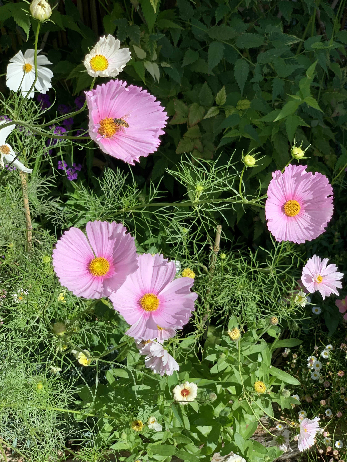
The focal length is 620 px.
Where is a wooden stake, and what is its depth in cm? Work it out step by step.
Position in the image: (26, 209)
Opposite edges: (21, 171), (29, 249)
Size in the image = √((29 − 21)² + (249 − 171)²) = 78 px
Real size ≈ 9.6 cm
Depth = focal length × real size ÷ size in the image = 620 × 9.6 ÷ 78 = 76.3 cm
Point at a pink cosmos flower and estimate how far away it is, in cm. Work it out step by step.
Position in the image: (154, 298)
Opposite edges: (132, 336), (174, 263)
Size in the image = √((174 − 132)² + (336 − 263)²) = 84 px
Real size ≈ 7.8 cm
Depth = focal length × real size ÷ size in the image = 620 × 7.8 ÷ 84 = 57.6 cm
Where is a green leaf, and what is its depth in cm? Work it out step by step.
Position in the image: (241, 73)
Opposite edges: (241, 59), (241, 94)
Size in the image = 94 − 59 = 35 px
Real size ≈ 4.6 cm
Depth = focal length × real size ÷ size in the image = 620 × 4.6 ÷ 35 = 81.5 cm
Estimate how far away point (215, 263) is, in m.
0.816
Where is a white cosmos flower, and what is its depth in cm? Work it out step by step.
Position in the image: (27, 73)
Opposite edges: (7, 68), (51, 78)
Size in the image = √((51 − 7)² + (78 − 68)²) = 45 px
Real size ≈ 5.1 cm
Depth = focal length × real size ÷ size in the image = 620 × 5.1 ÷ 45 = 70.3 cm
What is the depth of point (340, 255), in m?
0.922
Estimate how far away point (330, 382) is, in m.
0.889
